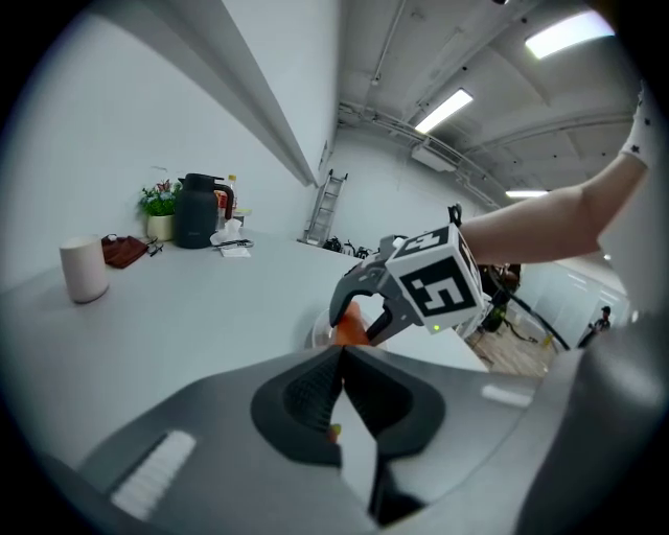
Question: Can you tell me whether the spot at pixel <321, 195> or the spot at pixel <297, 326> is closer to the camera? Return JSON.
Answer: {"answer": "spot at pixel <297, 326>"}

Question: Assess if the spot at pixel <246, 181> is at a larger distance from the camera than the spot at pixel <395, 175>. Return JSON.
Answer: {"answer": false}

Question: From where this photo was taken, how far away is the spot at pixel <289, 183> (metres)? Return JSON.
Answer: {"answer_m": 1.650}

Question: Give the depth of the spot at pixel <283, 248> relative to the camera. In metres, please. Return JSON.
Answer: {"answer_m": 0.634}

Question: Under 0.33 metres from the camera, the spot at pixel <212, 172>? Return JSON.
Answer: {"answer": false}

Question: How much is the distance from the spot at pixel <297, 326> to the spot at pixel <289, 183> (metres)? Return JSON.
Answer: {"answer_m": 1.830}

Question: Roughly how far is the spot at pixel <212, 172> from the spot at pixel <395, 175> in the actual scene (metres)? Return JSON.
Answer: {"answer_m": 3.558}

Question: Tell me how far it is between the spot at pixel <246, 181> and the spot at pixel <321, 195>. In metres, please. Return JSON.
Answer: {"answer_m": 2.516}

